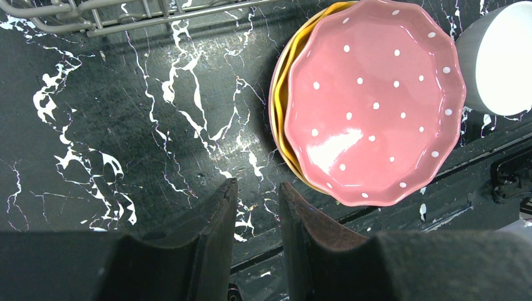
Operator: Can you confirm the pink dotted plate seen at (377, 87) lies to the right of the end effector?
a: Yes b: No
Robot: a: Yes
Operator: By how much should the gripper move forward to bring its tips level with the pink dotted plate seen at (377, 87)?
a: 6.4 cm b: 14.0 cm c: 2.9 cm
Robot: b: 14.0 cm
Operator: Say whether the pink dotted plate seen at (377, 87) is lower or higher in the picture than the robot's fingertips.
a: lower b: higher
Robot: b: higher
